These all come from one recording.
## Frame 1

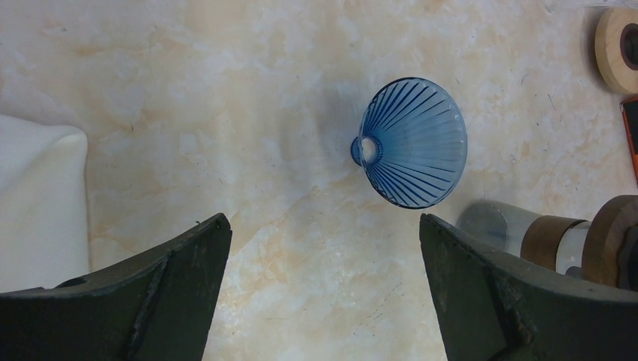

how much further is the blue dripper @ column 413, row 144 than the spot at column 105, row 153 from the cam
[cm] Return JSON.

{"estimate_cm": 4.7}

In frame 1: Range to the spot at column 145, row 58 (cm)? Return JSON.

{"estimate_cm": 24.2}

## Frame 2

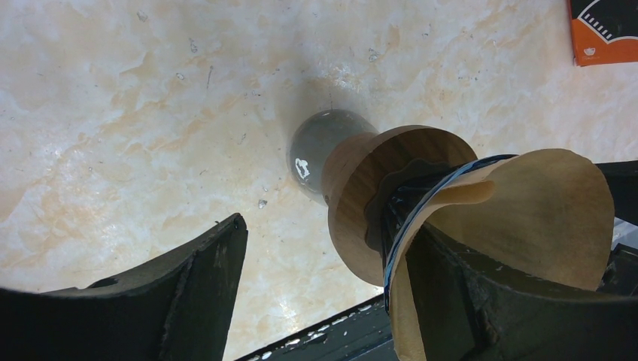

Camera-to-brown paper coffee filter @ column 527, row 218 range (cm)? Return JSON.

{"estimate_cm": 15.3}

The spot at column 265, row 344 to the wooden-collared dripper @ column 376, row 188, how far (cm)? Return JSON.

{"estimate_cm": 27.8}

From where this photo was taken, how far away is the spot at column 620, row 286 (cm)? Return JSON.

{"estimate_cm": 34.9}

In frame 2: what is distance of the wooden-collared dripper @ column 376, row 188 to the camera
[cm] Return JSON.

{"estimate_cm": 17.0}

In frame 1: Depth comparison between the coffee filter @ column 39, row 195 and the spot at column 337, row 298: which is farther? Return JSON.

{"estimate": "spot at column 337, row 298"}

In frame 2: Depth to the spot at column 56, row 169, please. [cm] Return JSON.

{"estimate_cm": 24.9}

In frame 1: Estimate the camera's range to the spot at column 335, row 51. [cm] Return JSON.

{"estimate_cm": 29.9}

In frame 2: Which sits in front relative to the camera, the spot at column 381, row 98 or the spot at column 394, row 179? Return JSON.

{"estimate": "spot at column 394, row 179"}

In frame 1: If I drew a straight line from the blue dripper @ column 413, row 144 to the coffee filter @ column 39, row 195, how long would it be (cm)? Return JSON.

{"estimate_cm": 27.1}

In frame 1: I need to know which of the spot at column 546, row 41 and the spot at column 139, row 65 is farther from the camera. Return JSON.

{"estimate": "spot at column 546, row 41"}

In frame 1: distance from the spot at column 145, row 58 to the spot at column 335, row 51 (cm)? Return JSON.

{"estimate_cm": 15.8}

